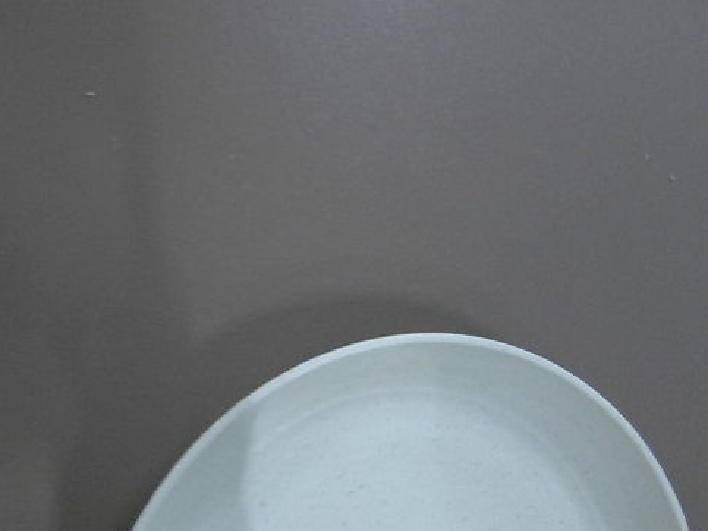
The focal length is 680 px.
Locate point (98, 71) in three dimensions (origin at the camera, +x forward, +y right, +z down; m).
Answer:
(0.216, -0.082, -0.063)

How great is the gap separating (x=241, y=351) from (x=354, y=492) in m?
0.059

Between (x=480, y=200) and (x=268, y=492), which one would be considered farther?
(x=480, y=200)

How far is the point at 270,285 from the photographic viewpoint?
22.6cm

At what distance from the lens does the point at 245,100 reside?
0.756 feet

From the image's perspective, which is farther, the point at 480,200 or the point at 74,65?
the point at 480,200

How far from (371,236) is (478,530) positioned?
0.350 ft

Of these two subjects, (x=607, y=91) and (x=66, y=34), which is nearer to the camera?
(x=66, y=34)

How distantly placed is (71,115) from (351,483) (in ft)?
0.486

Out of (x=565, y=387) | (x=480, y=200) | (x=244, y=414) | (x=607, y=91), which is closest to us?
(x=244, y=414)

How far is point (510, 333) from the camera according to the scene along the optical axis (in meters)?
0.253

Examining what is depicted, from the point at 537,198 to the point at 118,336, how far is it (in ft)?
0.523

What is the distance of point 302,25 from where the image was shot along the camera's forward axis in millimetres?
240

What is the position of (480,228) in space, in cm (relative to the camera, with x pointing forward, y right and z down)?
(25.3, 4.6, -1.4)

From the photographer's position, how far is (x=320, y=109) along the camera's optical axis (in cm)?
23.9

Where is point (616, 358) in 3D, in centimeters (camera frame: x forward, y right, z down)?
(26.6, 10.0, 3.6)

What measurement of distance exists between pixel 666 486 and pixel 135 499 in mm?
175

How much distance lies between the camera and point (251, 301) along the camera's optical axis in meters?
0.224

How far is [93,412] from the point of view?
20.4 centimetres

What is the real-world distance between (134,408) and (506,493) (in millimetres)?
129

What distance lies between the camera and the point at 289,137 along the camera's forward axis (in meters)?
0.234

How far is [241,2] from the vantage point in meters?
0.234

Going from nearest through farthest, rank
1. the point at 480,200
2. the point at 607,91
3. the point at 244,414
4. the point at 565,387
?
the point at 244,414 → the point at 565,387 → the point at 480,200 → the point at 607,91
